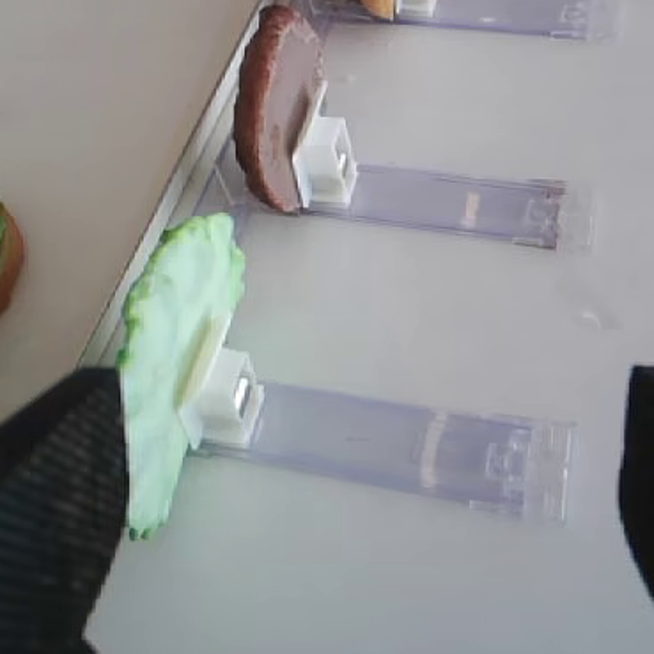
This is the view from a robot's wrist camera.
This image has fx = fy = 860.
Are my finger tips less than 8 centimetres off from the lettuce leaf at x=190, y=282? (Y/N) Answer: N.
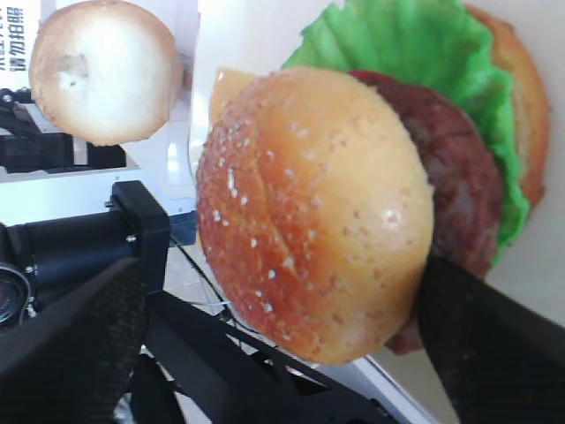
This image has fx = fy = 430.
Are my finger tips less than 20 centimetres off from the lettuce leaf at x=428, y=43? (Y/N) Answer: Y.
